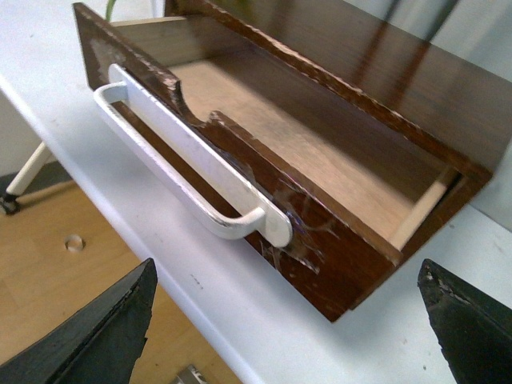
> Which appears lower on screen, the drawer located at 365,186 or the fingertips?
the fingertips
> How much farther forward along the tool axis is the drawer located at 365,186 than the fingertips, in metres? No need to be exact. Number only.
0.19
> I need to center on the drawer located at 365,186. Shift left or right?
right
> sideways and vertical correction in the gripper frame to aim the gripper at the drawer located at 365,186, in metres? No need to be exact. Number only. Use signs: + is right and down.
[0.09, 0.07]
